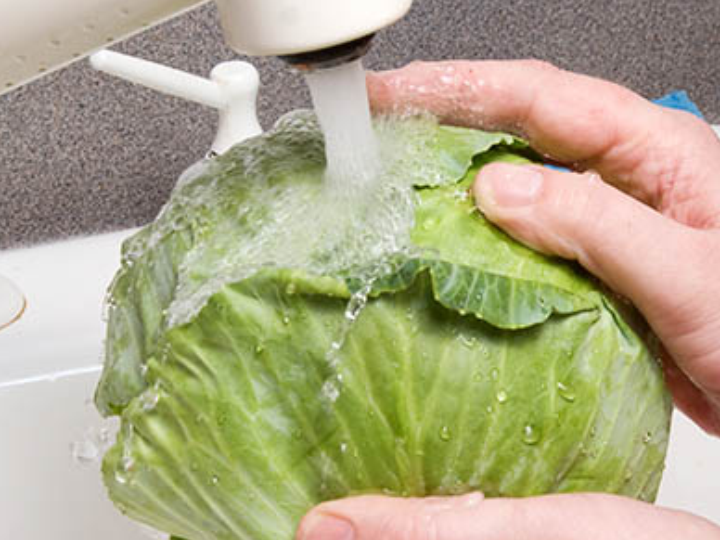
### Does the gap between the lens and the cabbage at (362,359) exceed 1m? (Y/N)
N

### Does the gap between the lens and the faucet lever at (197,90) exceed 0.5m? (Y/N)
Y

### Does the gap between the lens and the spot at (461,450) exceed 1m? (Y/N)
N

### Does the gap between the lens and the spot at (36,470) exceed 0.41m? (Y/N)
Y

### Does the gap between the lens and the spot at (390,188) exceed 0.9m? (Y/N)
N

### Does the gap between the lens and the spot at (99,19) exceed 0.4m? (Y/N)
Y

